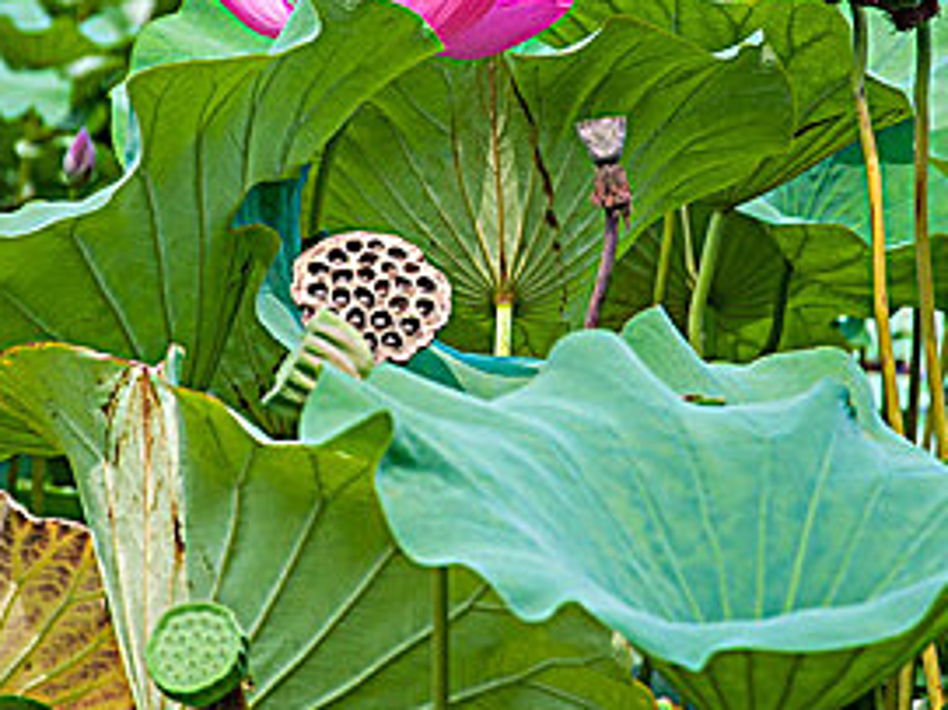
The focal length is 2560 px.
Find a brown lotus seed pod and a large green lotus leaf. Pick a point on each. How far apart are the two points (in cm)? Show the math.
Brown lotus seed pod: at (376, 292), depth ≈ 154.0 cm
Large green lotus leaf: at (739, 515), depth ≈ 147.6 cm
Difference across the image ≈ 24.9 cm
Depth difference = 154.0 − 147.6 = 6.4 cm
Distance = √(difference across the image² + depth difference²) = √(24.9² + 6.4²) = 25.7 cm
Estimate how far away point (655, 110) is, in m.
1.890
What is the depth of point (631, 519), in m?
1.471
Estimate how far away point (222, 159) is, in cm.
172.2
